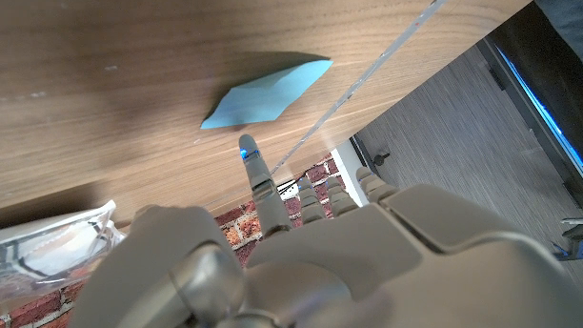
distance point (x=57, y=296) to the light blue sticky note at (x=266, y=90):
709 millimetres
further back: the light blue sticky note at (x=266, y=90) or point (x=69, y=97):
The light blue sticky note at (x=266, y=90)
line length point (x=408, y=115) to point (x=69, y=97):
1721 millimetres
distance from camera to point (x=378, y=161):
1769 millimetres
nearer to lens (point (x=57, y=296) / point (x=533, y=171)):
Point (x=57, y=296)
distance camera to point (x=408, y=115):
1522 millimetres
Euclidean point (x=533, y=171)–point (x=421, y=116):
591 millimetres
